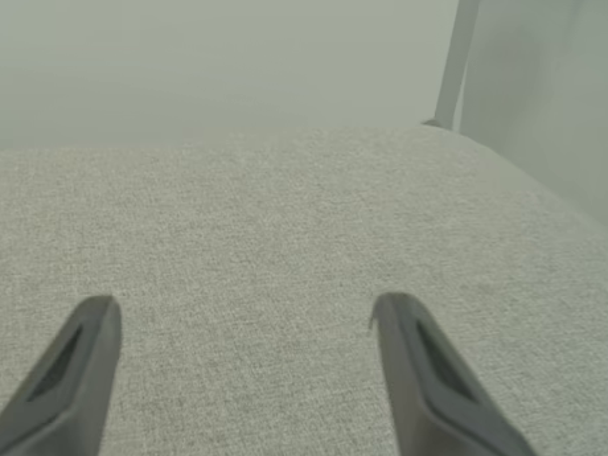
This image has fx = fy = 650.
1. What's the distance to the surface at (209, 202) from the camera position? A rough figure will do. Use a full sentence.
The photo places the surface at (209, 202) at a depth of 14 inches.
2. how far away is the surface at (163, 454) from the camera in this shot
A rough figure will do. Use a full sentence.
The distance from the camera to the surface at (163, 454) is 8 inches.
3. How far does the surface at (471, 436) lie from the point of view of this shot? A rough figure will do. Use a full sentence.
The camera sees the surface at (471, 436) at a depth of 3 inches.
